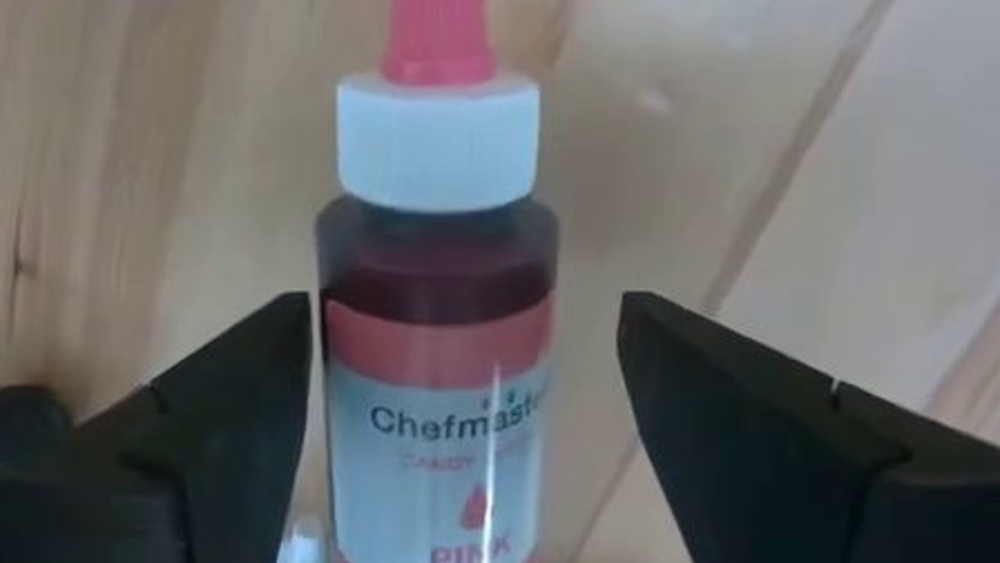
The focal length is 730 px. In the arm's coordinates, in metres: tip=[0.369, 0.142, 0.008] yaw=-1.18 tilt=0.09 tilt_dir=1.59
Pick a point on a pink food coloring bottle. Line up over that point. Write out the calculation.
Pink food coloring bottle: pixel (436, 300)
Going straight down, the gripper lands at: (467, 317)
Gap right in the picture ≈ -0.005 m
Gap up in the picture ≈ 0.012 m
Picture right, in the arm's axes = (cos(yaw), sin(yaw)) = (cos(-1.18), sin(-1.18)) = (0.381, -0.925)
Picture up, in the arm's axes = (-sin(yaw), cos(yaw)) = (0.925, 0.381)
Move = gap right * picture right + gap up * picture up = -0.005 * (0.381, -0.925) + 0.012 * (0.925, 0.381) = (0.009, 0.009) m
New position = tip + move = (0.369, 0.142) + (0.009, 0.009) = (0.378, 0.151) m
Length of the move = sqrt(0.009^2 + 0.009^2) = 0.013 m
Lined up to begin with (within 0.02 m)? 0.013 < 0.02, so yes
